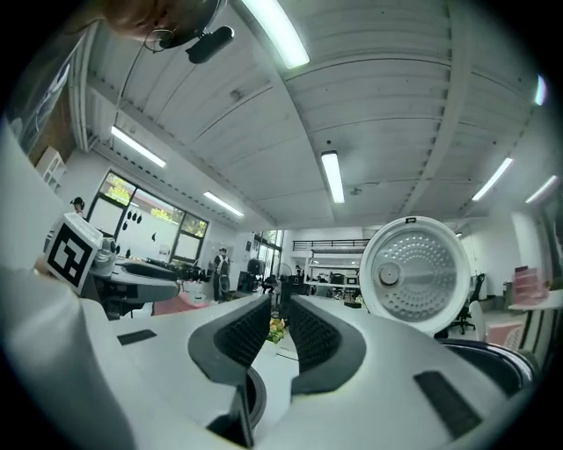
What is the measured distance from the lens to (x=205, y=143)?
181.9 centimetres

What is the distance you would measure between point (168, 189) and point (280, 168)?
3.373m

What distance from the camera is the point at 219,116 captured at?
1.381m

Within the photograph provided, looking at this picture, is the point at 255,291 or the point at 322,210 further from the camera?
the point at 255,291

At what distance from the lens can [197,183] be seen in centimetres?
278.6

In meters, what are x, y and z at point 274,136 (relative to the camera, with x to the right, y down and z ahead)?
(-0.110, -1.325, 1.665)

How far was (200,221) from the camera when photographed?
13.932ft

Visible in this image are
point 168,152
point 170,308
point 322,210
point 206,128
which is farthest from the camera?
point 322,210

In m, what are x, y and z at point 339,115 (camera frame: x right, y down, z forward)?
(0.711, -1.391, 1.246)

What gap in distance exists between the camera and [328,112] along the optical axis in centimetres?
124.7

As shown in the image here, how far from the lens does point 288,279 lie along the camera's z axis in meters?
2.421

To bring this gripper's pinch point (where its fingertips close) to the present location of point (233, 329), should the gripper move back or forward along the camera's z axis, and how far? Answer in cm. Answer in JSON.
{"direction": "back", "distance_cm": 4.4}

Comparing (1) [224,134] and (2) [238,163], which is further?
(2) [238,163]

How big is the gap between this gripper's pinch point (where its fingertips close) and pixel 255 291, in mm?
5832

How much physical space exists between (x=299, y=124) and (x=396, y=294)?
68.04 inches

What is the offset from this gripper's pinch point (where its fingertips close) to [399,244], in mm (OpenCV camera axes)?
(286, -16, 145)

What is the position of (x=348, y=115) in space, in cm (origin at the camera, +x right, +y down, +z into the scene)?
(81.6, -138.8, 121.6)

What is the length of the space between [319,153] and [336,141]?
327 millimetres

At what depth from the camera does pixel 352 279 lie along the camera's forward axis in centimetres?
270.2

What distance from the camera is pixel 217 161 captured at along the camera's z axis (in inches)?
87.03

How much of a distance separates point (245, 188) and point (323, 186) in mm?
1741

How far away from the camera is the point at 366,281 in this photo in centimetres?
25.8

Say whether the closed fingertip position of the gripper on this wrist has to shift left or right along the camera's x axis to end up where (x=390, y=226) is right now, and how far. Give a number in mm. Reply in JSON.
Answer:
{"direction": "right", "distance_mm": 269}

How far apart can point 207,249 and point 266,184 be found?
3042mm

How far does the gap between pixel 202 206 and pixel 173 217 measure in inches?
39.96

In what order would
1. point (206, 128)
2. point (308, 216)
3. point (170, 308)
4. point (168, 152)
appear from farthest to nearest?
1. point (308, 216)
2. point (168, 152)
3. point (206, 128)
4. point (170, 308)

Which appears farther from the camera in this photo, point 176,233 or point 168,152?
point 176,233
